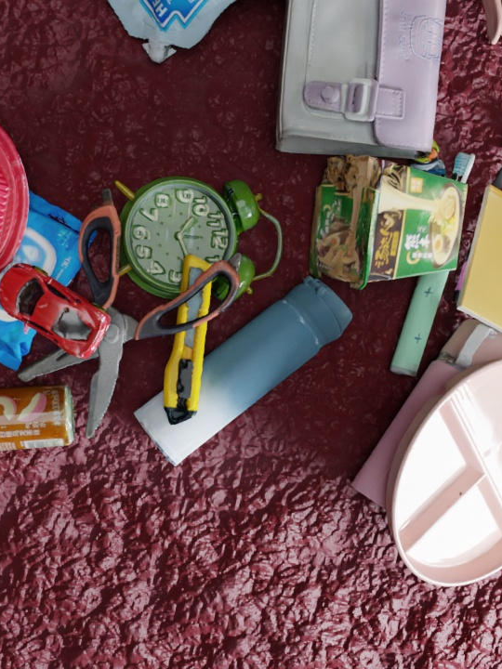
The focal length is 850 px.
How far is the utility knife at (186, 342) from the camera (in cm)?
75.4
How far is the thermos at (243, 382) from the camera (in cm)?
79.6
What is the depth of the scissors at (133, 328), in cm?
74.7
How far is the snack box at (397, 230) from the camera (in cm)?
77.8
